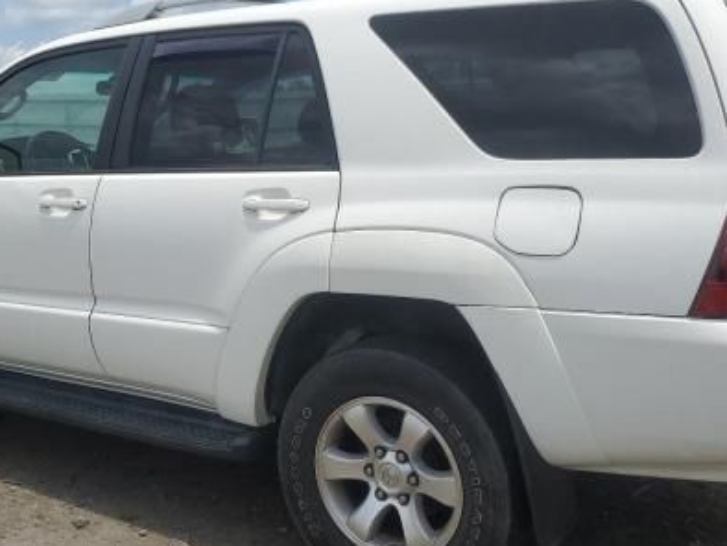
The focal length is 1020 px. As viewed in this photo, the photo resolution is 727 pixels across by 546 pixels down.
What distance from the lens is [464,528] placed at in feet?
9.91

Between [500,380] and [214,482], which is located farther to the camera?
[214,482]

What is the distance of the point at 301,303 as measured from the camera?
3.25 meters

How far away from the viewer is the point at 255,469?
445 cm

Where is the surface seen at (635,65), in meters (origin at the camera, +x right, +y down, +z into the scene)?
(0.73, -0.56, 2.80)

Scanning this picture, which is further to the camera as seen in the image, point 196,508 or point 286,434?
point 196,508

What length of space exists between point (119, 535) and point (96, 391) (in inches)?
22.4

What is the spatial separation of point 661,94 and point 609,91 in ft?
0.45

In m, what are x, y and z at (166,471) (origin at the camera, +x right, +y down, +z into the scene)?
(-0.86, 0.87, 4.44)

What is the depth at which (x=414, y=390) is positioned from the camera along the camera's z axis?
3.03 metres

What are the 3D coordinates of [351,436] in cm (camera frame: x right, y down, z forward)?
(-4, 53, 329)

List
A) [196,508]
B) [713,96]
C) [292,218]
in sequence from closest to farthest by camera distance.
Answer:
[713,96], [292,218], [196,508]

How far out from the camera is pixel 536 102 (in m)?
2.93

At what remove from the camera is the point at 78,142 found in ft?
13.0

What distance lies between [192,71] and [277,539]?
1743 millimetres

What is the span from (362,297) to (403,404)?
1.16ft

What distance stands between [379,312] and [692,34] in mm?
1203

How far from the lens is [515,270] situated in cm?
283

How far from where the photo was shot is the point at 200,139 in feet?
11.9

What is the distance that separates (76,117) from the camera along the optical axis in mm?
4051

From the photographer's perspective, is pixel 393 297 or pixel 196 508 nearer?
pixel 393 297

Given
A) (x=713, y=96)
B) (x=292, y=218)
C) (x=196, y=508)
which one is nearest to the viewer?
(x=713, y=96)

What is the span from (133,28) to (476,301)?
1.91m
